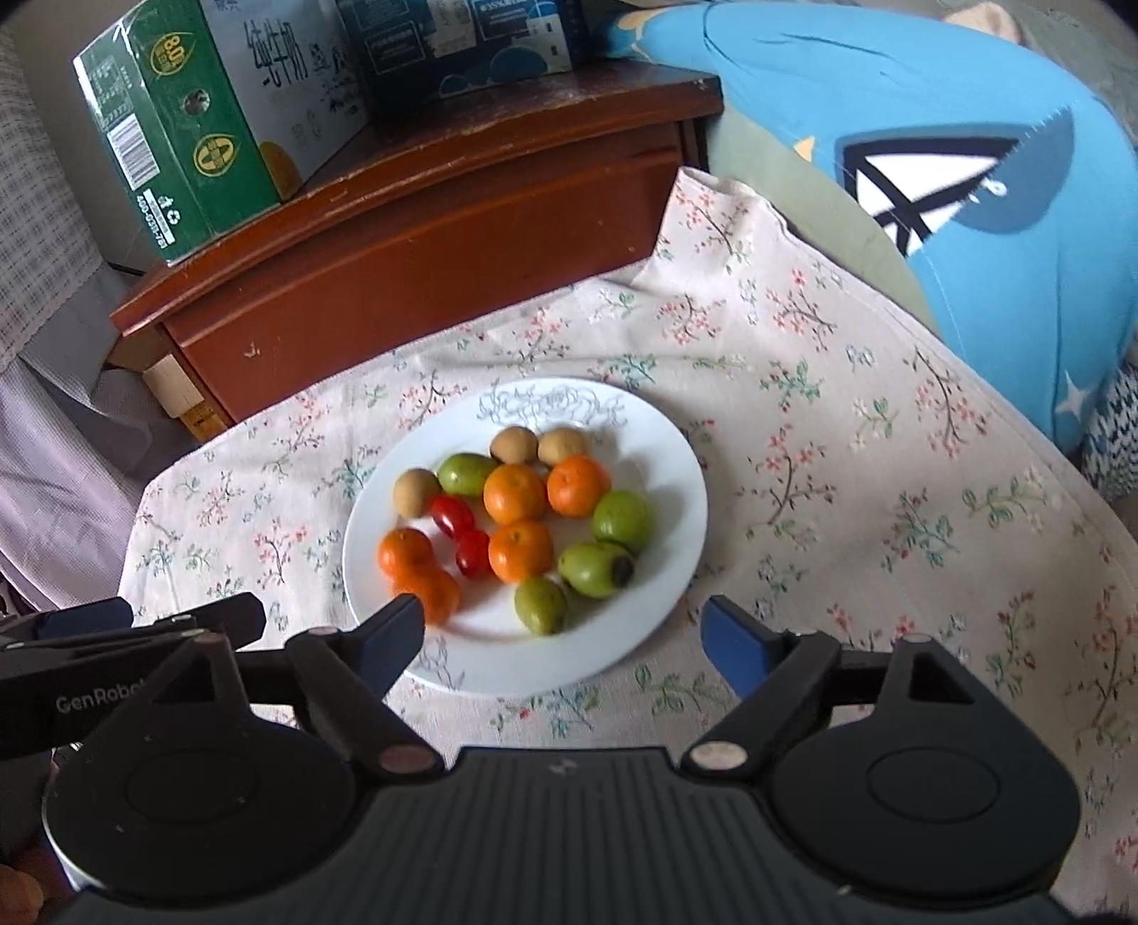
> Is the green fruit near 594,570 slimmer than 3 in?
Yes.
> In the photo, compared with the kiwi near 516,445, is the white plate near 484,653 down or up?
down
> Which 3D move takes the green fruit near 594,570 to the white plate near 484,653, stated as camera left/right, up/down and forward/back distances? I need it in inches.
left by 2.0, down by 1.6 and forward by 0.2
